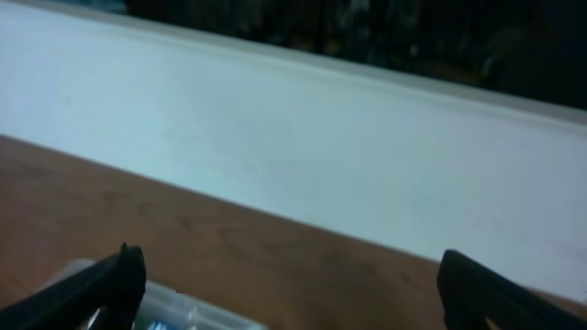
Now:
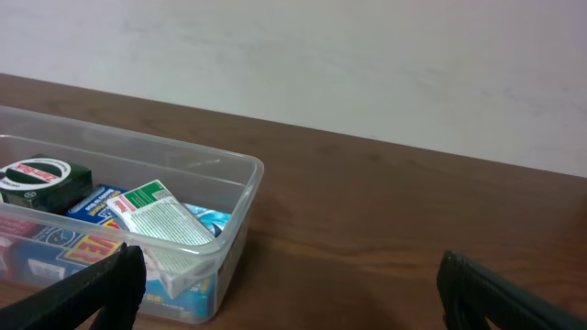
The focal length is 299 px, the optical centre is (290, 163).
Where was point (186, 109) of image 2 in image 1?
[215, 202]
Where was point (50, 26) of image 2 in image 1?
[111, 127]
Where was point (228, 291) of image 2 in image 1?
out of view
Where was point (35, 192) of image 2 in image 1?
out of view
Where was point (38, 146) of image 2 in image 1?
hidden
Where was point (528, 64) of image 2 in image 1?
[514, 207]
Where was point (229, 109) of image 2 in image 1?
[251, 205]
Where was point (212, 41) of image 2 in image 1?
[241, 156]
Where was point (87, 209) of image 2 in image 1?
out of view
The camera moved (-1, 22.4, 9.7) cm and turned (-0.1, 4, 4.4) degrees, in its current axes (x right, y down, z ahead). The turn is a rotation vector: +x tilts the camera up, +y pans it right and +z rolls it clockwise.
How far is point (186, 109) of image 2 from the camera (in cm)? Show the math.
Same point in image 1: (215, 202)
Lens distortion: small
With the camera's turn undone = (215, 202) rotated by (0.1, -4, -4.4) degrees = (196, 209)
Disparity in y = 209 - 109 = 100 px
Pixels from centre = 209 - 163 = 46 px
Depth = (focal length × move down - pixels from centre × move ahead) / disparity = (299 × 22.4 - 46 × 9.7) / 100 = (6697.6 - 446.2) / 100 = 6251.4 / 100 = 62.5 cm
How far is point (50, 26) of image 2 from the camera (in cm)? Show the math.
Same point in image 1: (111, 127)
Lens distortion: small
With the camera's turn undone = (111, 127) rotated by (0.1, -4, -4.4) degrees = (79, 140)
Disparity in y = 140 - 26 = 114 px
Pixels from centre = 140 - 163 = -23 px
Depth = (focal length × move down - pixels from centre × move ahead) / disparity = (299 × 22.4 - (-23) × 9.7) / 114 = (6697.6 - (-223.1)) / 114 = 6920.7 / 114 = 60.7 cm
